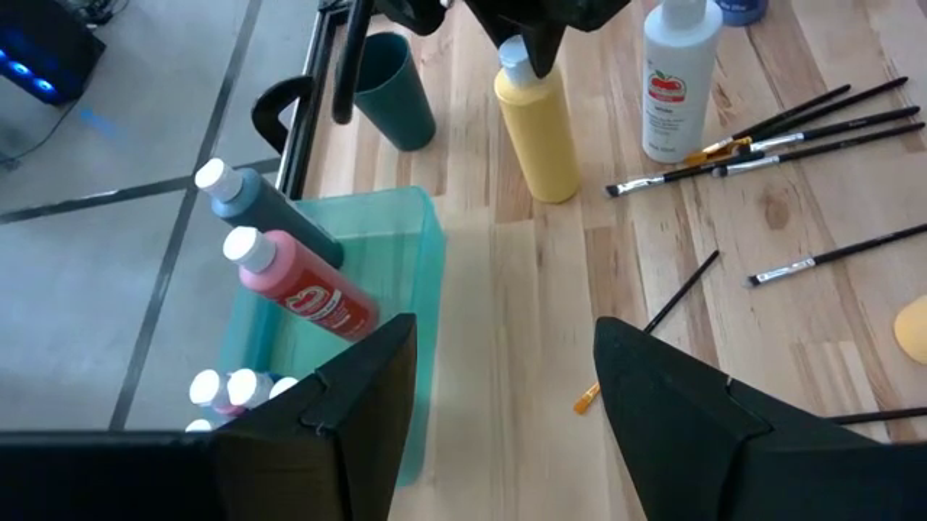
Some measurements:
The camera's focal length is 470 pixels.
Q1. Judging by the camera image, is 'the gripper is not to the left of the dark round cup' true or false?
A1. true

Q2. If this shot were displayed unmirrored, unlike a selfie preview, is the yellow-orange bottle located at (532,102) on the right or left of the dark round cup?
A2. right

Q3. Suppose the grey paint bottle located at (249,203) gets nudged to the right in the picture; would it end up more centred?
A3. yes

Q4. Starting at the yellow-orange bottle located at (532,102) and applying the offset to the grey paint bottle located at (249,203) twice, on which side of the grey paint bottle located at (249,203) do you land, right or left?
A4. left

